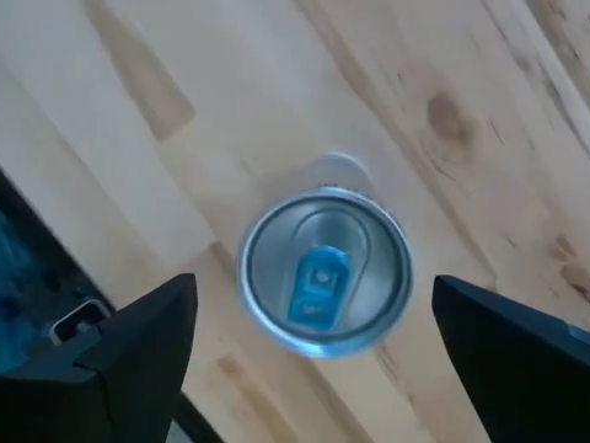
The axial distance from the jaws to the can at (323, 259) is 1.1 cm.
